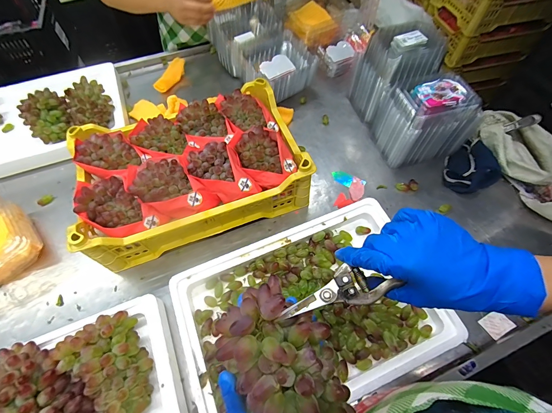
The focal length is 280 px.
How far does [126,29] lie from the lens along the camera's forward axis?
1822 mm

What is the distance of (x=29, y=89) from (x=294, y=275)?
900 mm

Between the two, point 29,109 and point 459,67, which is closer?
point 29,109

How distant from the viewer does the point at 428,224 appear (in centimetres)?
23.7

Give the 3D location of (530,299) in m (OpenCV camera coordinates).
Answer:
(0.189, 0.069, 0.207)

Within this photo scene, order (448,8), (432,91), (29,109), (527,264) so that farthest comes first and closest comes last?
1. (448,8)
2. (29,109)
3. (432,91)
4. (527,264)

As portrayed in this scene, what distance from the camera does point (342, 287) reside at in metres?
0.26

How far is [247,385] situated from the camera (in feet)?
0.78

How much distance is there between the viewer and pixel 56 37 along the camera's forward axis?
1176 millimetres

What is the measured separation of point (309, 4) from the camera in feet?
3.13

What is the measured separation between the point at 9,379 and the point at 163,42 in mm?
984

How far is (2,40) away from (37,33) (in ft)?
0.40

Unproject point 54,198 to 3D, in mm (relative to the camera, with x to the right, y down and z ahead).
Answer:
(-531, -19, 668)

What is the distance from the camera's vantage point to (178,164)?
1.803 ft

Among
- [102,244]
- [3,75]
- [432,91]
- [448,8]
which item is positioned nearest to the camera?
[102,244]

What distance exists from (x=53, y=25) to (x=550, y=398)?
2.10 metres

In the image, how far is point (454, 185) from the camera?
2.124 ft

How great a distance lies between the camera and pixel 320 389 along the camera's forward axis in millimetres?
249

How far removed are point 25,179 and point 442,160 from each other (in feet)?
3.32

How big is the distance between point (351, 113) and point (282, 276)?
0.52m

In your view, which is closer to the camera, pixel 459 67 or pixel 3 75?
pixel 3 75

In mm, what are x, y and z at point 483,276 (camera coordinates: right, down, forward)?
(162, 55, 217)
